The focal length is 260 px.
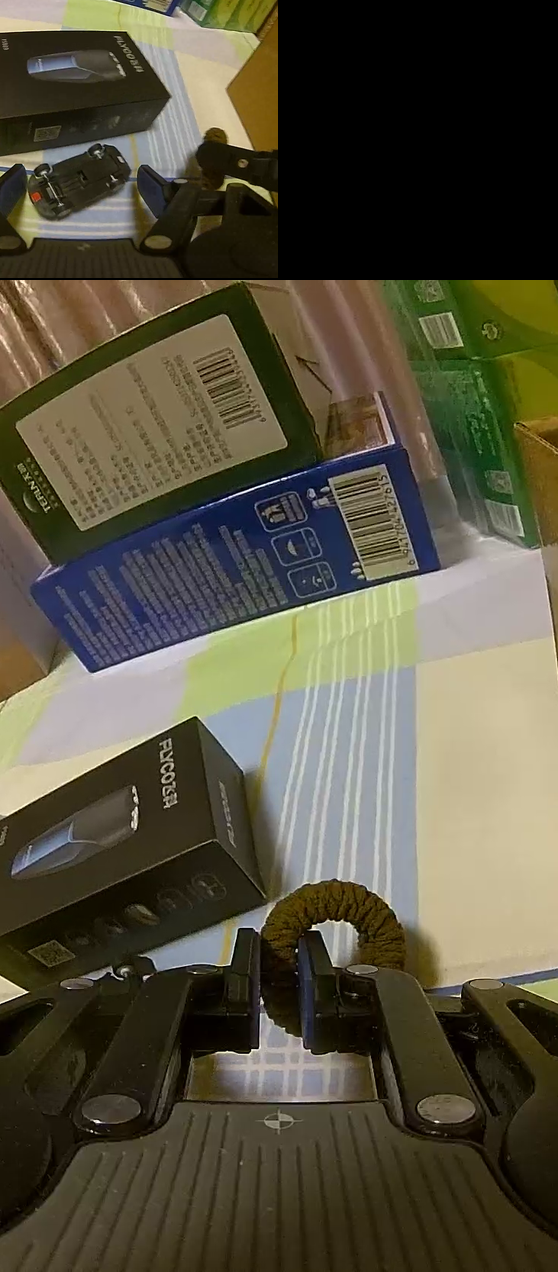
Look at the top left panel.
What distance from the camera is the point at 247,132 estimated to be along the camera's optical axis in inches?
11.23

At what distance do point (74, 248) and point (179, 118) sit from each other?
0.202m

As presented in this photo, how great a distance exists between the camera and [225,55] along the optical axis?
0.380 m

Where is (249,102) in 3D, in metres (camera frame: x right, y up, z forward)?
(0.132, 0.039, 0.282)

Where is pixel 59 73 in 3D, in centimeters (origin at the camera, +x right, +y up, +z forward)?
(-5.0, 4.1, 15.3)

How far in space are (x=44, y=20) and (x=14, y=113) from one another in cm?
16.8

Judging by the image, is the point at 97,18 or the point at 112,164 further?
the point at 97,18

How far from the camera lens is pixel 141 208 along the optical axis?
0.589ft

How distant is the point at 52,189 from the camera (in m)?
0.136

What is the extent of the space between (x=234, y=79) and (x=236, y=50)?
15.0 centimetres

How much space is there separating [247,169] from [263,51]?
0.172 meters

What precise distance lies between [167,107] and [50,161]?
0.128m

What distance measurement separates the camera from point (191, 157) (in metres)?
0.228

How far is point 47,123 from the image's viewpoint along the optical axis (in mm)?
143

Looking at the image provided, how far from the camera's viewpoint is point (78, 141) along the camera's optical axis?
0.583 ft

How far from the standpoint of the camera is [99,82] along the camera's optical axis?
0.538ft

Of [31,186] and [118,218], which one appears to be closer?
[31,186]

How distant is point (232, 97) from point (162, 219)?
0.866 ft

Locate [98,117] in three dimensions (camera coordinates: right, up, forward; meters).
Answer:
(-0.026, 0.014, 0.164)

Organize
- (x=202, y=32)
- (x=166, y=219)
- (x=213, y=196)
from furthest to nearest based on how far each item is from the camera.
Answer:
(x=202, y=32) > (x=213, y=196) > (x=166, y=219)

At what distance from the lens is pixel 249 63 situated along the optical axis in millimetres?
278

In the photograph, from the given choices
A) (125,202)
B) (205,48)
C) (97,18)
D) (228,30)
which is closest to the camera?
(125,202)

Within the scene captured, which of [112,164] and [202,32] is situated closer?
[112,164]
